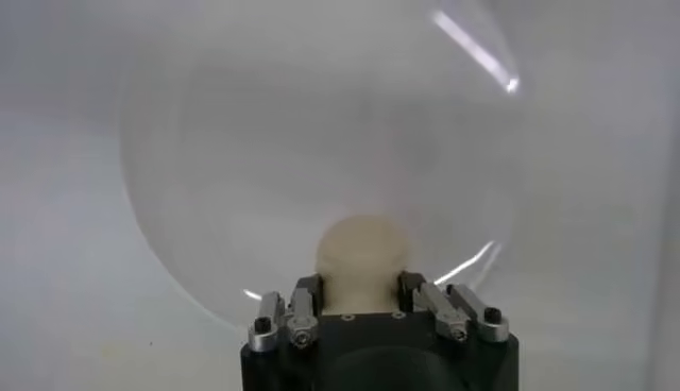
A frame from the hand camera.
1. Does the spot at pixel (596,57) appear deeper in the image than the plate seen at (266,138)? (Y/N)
Y
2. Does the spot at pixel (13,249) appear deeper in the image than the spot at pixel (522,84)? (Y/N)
N
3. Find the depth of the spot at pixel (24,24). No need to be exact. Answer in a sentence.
The spot at pixel (24,24) sits about 0.25 m away.
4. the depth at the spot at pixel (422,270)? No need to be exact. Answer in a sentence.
It's 0.30 m away.
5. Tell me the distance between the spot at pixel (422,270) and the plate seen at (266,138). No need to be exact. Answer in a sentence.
My estimate is 0.17 m.
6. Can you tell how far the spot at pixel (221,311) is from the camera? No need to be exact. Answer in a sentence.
I'd estimate 0.28 m.
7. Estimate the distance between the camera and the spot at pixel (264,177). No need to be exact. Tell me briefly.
Close to 0.28 m.
